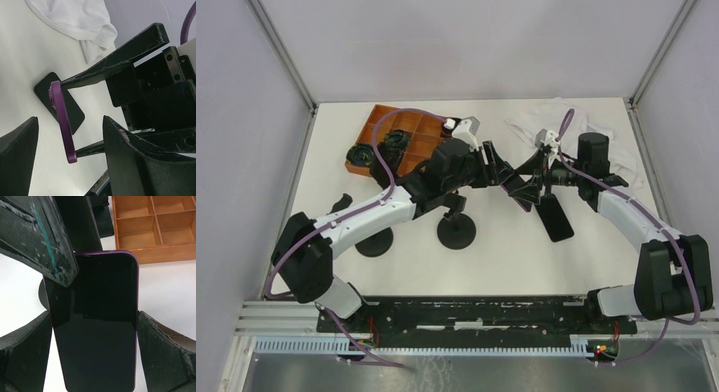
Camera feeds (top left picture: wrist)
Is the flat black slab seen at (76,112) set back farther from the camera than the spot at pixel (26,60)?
Yes
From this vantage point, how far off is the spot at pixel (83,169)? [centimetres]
42.8
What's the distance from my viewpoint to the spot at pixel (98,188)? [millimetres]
456
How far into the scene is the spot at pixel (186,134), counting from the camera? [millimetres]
158
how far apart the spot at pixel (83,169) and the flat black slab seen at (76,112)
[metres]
0.139
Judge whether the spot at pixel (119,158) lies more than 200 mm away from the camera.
No
